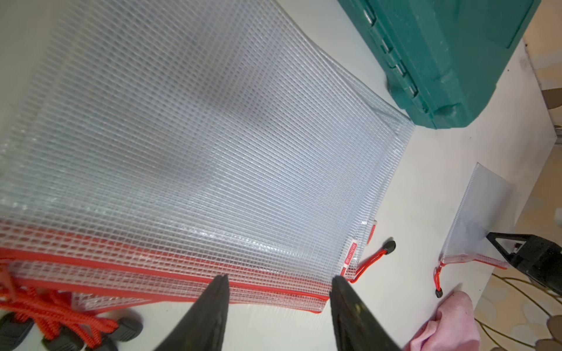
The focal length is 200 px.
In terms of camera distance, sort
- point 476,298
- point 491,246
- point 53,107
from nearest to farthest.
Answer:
point 53,107, point 491,246, point 476,298

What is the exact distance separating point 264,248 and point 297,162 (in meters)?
0.074

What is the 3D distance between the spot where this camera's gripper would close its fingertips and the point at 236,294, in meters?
0.094

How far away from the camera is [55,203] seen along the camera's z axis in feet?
0.342

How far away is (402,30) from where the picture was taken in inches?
5.16

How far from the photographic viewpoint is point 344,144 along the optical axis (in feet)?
0.589

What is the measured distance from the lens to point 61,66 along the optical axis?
93mm

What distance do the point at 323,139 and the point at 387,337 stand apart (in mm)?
130

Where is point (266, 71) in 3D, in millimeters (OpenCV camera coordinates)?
(-9, -66, 134)

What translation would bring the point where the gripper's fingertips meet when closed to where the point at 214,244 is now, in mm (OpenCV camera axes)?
(-50, -1, 52)

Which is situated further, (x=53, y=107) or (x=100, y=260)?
(x=100, y=260)

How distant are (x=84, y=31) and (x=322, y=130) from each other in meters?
0.151

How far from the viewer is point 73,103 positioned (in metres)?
0.097

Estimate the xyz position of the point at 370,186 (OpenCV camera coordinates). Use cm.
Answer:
(9.7, 1.2, 21.1)

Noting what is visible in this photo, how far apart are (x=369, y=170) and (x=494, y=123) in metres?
0.290

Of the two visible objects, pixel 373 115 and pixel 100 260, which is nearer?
pixel 100 260

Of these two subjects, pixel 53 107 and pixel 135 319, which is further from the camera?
pixel 135 319

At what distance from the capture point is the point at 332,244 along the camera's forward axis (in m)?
0.205

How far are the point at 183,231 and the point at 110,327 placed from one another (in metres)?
0.074

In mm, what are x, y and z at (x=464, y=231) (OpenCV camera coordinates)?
(347, 100, 369)

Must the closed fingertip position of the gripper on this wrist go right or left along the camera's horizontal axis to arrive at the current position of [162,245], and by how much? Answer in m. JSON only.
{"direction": "left", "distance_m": 0.080}

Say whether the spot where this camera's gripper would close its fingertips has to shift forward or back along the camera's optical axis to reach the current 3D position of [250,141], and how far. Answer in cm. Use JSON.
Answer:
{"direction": "forward", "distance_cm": 4.5}

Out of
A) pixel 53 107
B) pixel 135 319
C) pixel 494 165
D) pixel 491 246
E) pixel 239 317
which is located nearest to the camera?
pixel 53 107

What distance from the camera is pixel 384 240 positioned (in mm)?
256

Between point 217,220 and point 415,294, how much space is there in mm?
384

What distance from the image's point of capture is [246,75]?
129 mm

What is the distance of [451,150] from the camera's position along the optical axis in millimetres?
276
